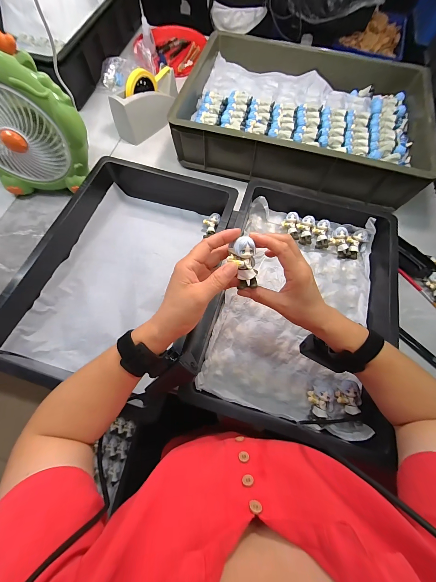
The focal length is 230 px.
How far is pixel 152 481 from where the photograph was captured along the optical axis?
0.225 metres

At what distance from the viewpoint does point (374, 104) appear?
1.926 feet

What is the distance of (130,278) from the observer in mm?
467

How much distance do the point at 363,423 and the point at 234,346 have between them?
8.83 inches

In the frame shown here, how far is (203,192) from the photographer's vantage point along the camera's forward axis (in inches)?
22.83

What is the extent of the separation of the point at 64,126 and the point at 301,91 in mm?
589

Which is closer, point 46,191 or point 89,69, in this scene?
point 46,191

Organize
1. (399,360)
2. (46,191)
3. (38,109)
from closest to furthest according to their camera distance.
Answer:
(399,360) < (38,109) < (46,191)

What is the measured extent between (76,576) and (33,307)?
1.262 feet

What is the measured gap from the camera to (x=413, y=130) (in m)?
0.557

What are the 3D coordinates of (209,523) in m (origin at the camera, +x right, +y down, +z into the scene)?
(-0.007, 0.195, 0.195)

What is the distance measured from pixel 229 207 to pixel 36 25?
929 mm

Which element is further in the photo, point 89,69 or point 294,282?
point 89,69

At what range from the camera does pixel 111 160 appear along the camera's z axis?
48.6 cm

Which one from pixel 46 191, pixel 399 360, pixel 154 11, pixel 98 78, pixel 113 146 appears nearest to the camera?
pixel 399 360

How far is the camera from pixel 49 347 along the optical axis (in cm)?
42.2

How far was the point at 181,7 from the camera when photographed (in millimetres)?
1492

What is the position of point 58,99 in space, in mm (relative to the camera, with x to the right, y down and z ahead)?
(-272, -328, 398)

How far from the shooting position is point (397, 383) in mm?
275

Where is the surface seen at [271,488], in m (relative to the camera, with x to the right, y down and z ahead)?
(0.051, 0.188, 0.221)

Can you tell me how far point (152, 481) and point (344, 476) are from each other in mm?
184

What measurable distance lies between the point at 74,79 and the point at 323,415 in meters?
0.955
